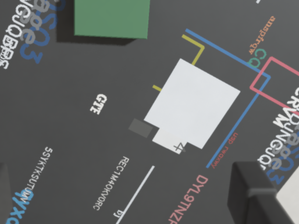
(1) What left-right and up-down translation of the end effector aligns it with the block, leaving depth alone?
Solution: 6 millimetres left; 3 millimetres up
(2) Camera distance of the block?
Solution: 348 millimetres
